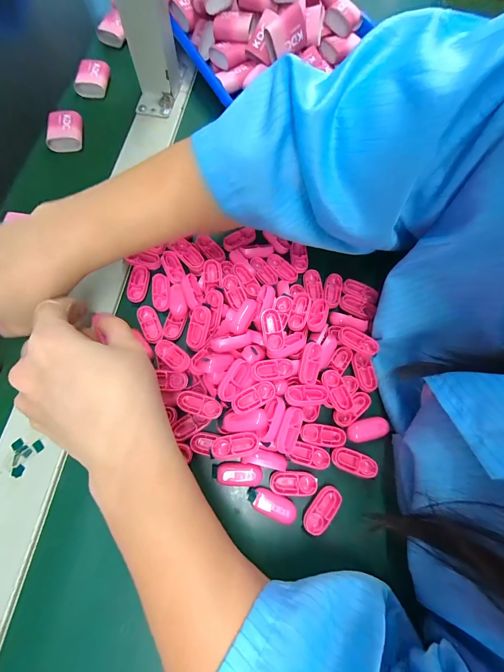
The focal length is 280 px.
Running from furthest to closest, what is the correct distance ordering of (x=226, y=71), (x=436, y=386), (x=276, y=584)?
(x=226, y=71) > (x=436, y=386) > (x=276, y=584)

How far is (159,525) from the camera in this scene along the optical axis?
0.137 meters

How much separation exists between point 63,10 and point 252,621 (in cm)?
133.8

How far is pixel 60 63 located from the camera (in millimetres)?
904

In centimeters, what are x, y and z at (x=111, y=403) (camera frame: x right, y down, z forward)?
(-7.6, 3.6, 15.3)

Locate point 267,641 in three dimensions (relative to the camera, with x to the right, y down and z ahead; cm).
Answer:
(0.7, 14.0, 12.9)

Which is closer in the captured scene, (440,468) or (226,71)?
(440,468)

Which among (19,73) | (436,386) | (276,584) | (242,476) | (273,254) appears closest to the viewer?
(276,584)

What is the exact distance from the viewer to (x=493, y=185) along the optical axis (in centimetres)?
14.7

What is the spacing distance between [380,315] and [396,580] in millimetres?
185

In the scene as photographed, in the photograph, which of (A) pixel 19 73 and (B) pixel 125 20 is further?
(A) pixel 19 73

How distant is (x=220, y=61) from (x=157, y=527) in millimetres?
453

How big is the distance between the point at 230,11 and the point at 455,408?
0.456 m

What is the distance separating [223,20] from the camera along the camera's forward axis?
0.315m

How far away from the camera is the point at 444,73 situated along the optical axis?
0.139 metres

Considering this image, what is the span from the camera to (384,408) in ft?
0.754

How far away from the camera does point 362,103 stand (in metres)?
0.168

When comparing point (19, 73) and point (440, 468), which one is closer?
point (440, 468)

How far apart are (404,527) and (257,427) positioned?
0.107 meters

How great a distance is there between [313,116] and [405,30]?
0.067m

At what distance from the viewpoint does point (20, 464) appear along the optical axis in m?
0.205

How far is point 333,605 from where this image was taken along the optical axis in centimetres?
14.7

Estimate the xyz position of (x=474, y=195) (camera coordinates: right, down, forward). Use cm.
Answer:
(12.5, -7.8, 15.8)
